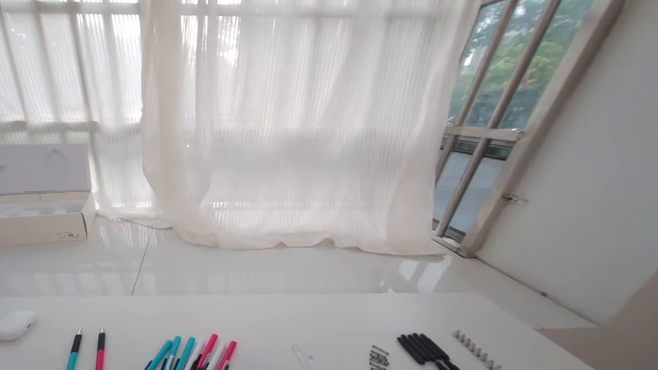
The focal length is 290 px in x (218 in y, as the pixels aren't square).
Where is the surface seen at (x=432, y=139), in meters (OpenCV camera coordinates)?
(0.280, -0.178, 1.096)

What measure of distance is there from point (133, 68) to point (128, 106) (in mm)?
146

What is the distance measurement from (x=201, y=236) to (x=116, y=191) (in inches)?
16.66

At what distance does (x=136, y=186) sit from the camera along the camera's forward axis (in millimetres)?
881

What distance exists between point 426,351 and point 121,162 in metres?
0.956

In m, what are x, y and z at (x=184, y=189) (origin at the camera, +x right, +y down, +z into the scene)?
(-0.413, 0.016, 0.804)

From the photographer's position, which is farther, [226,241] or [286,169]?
[286,169]

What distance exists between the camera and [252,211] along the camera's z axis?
38.35 inches

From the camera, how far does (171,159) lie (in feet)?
2.543

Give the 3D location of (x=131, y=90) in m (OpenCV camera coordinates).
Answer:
(-0.573, -0.397, 0.763)

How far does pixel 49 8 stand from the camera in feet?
1.949

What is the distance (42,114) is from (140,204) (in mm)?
511

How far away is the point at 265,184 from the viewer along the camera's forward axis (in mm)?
984

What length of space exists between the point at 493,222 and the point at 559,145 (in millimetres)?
263

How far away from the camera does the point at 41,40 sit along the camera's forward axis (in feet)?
2.003

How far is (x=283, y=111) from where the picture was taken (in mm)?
927

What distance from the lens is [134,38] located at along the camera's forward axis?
2.366ft

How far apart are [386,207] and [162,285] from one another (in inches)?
36.32

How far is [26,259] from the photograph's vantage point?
33.96 inches

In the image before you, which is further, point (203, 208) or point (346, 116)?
point (346, 116)
